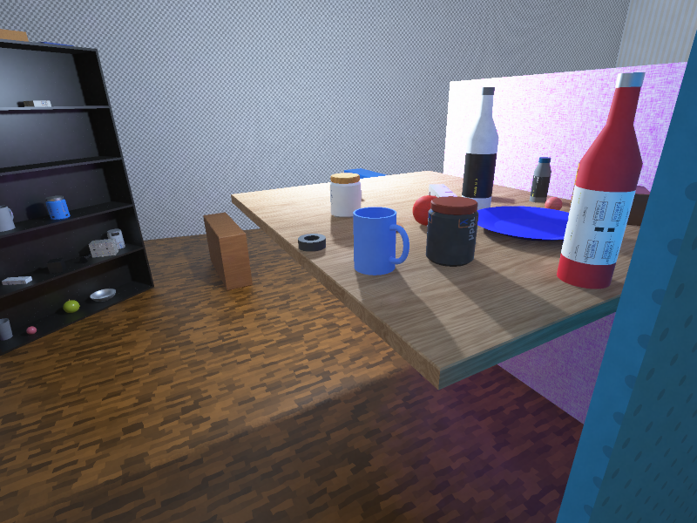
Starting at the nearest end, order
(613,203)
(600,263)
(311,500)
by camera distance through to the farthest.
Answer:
(613,203) < (600,263) < (311,500)

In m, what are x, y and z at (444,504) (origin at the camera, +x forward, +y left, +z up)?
(1.066, -0.270, -0.681)

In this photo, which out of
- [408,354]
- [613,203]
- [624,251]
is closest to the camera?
[408,354]

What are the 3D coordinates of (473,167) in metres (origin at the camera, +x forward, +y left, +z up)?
(0.955, -0.314, 0.235)

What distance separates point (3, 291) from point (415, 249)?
2007 millimetres

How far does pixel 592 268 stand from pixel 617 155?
0.166 metres

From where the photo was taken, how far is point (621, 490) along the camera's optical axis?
289 millimetres

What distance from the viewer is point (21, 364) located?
1.691 metres

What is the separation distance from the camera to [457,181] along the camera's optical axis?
4.560 feet

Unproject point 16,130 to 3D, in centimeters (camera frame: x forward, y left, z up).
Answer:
(181.7, 159.0, 62.7)

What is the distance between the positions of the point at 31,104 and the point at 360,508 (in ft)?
7.255

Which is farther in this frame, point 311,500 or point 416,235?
point 311,500

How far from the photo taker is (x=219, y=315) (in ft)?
6.726

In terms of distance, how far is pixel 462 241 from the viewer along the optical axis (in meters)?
0.652

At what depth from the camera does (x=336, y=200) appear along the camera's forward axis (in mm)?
958

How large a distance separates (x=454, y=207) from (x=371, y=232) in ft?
0.478

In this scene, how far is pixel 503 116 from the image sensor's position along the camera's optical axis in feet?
4.453

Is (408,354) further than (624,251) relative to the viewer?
No

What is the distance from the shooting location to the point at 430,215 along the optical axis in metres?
0.667

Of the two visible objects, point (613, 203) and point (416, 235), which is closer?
point (613, 203)

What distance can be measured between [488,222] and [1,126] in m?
2.199

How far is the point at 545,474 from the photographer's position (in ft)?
3.752

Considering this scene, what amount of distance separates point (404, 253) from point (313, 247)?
8.44 inches
